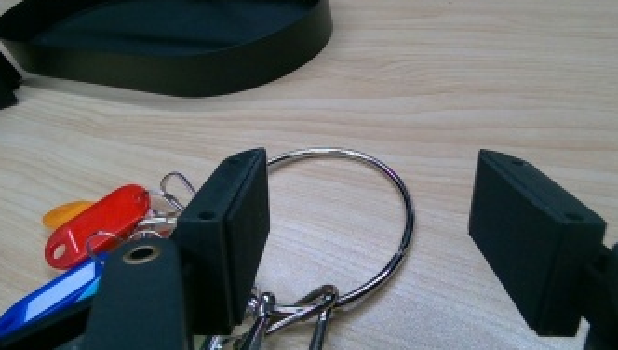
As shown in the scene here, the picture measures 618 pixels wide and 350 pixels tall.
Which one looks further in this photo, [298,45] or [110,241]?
[298,45]

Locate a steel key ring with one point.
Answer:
(408, 209)

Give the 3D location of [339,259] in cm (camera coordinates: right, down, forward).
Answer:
(1.2, 3.3, 15.8)

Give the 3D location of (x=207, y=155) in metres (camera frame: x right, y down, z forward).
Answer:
(-0.053, -0.011, 0.219)

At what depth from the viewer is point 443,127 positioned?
20.1cm

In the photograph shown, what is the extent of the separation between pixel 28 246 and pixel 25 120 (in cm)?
12.6

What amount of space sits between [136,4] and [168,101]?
0.202 metres

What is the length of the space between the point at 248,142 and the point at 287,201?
5.2 cm

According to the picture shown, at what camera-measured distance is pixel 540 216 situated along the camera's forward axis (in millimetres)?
73

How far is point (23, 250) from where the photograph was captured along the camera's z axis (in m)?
0.194

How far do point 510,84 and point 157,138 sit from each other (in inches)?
7.96

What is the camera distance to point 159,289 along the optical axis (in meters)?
0.062

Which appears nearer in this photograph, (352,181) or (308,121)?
(352,181)

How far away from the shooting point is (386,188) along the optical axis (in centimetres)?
17.9

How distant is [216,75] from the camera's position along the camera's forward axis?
0.818ft

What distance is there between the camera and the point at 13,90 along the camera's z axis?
0.314 metres

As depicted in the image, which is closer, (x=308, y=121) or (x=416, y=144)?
(x=416, y=144)

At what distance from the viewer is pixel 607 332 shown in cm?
6.3
